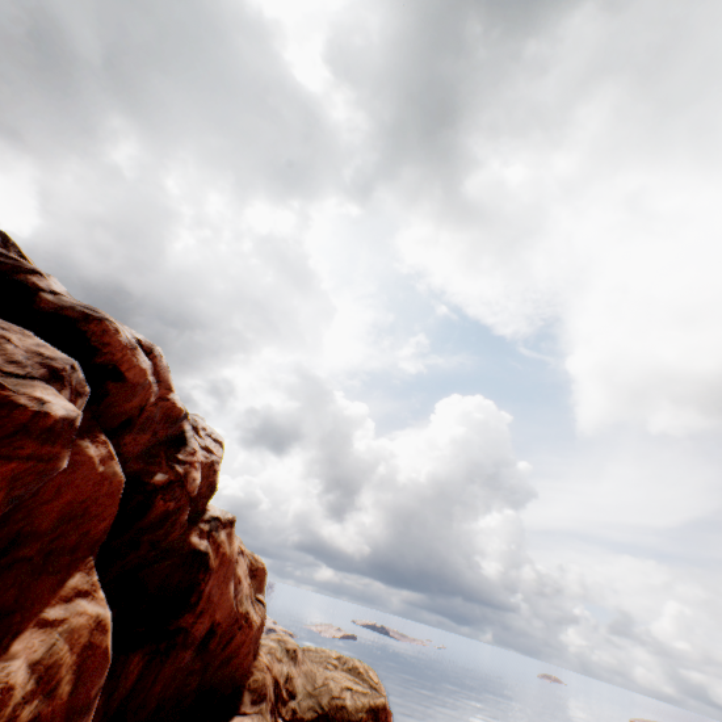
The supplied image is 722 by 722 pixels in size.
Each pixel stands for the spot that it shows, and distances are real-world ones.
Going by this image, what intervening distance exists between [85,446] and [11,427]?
3047mm

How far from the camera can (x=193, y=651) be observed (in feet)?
44.5

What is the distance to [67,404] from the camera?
6.54 metres

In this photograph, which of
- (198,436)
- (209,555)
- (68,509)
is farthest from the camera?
(198,436)

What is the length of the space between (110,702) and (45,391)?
9.03 m

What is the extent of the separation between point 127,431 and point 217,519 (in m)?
5.65

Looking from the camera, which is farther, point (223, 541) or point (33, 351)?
point (223, 541)

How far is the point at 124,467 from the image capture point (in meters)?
11.3

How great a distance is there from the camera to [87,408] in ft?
29.1

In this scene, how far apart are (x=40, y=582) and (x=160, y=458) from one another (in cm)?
521

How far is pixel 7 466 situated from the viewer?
549cm

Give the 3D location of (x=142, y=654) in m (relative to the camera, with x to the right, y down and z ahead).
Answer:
(-5.91, 8.03, 11.23)

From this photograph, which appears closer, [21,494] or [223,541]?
[21,494]

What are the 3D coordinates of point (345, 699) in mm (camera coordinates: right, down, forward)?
(-621, 15282, 18387)

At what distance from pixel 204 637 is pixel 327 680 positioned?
9.04 meters

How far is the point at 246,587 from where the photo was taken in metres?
17.9

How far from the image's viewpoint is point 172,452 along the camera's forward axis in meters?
13.3

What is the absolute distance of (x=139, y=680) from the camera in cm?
1104

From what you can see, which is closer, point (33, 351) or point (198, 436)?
point (33, 351)

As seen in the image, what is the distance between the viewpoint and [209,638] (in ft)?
46.4

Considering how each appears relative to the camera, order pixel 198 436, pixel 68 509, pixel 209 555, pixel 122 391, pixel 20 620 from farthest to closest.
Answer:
pixel 198 436 → pixel 209 555 → pixel 122 391 → pixel 68 509 → pixel 20 620

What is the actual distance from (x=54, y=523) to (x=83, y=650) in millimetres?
2355

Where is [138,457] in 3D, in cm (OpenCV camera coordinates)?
(-628, 279, 1192)
